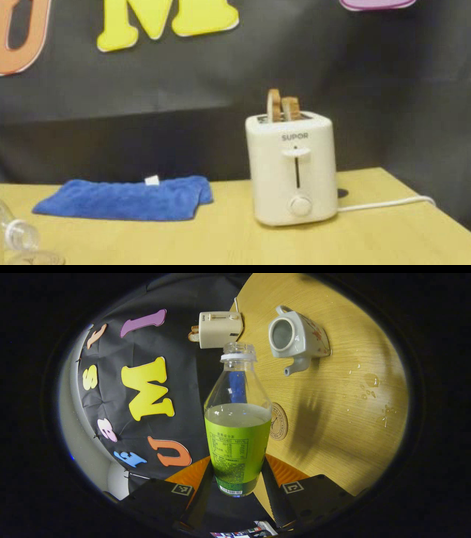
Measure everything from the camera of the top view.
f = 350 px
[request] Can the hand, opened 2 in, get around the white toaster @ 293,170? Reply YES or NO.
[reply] NO
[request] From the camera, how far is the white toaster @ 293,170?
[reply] 18.8 in
